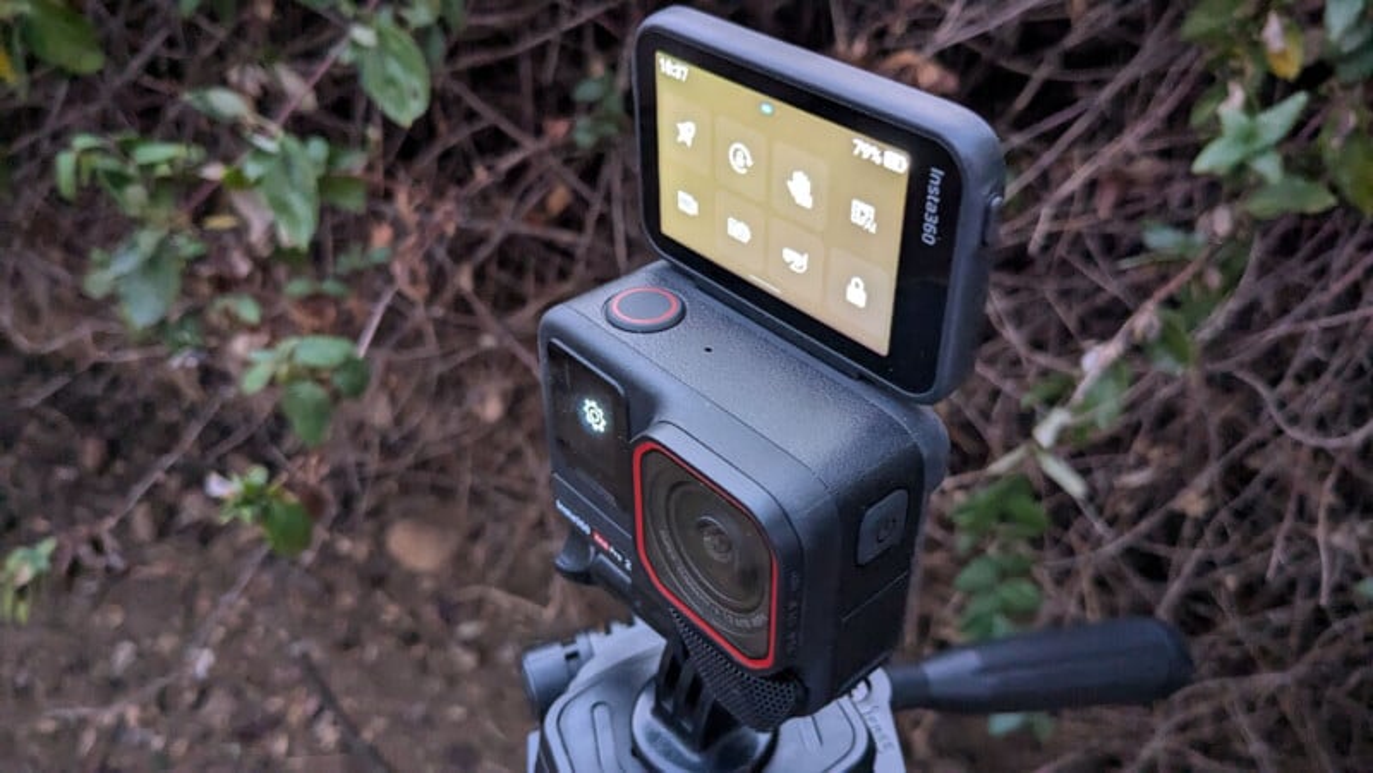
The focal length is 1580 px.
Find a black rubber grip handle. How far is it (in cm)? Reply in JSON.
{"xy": [1049, 669], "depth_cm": 33.3}
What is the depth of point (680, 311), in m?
0.310
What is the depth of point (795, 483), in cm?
27.2
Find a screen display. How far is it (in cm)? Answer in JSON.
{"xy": [781, 198], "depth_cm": 29.3}
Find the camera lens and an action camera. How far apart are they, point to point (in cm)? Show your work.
Camera lens: pixel (707, 553), depth ≈ 29.2 cm
Action camera: pixel (735, 490), depth ≈ 27.1 cm
Gap across the image ≈ 1.4 cm
Depth gap = 29.2 - 27.1 = 2.1 cm
Total distance = sqrt(gap across the image^2 + depth gap^2) = sqrt(1.4^2 + 2.1^2) = 2.5 cm
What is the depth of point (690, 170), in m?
0.310
